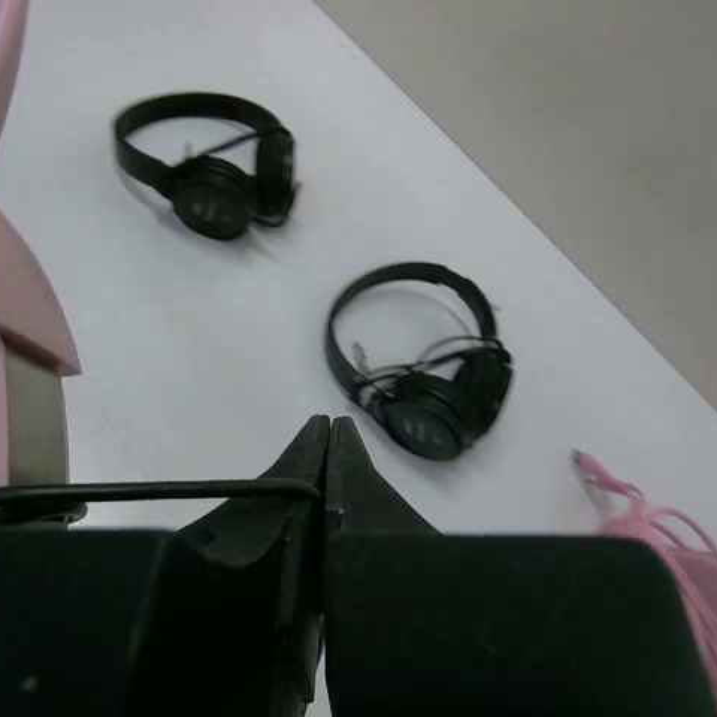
Operator: Ignore everything else; how wide is the small black headphones seen at [215, 197]? I need it in cm.
Robot: 13.7cm.
Operator: From the camera, how far is the small black headphones seen at [215, 197]? I need it in cm.
Robot: 45.5cm.
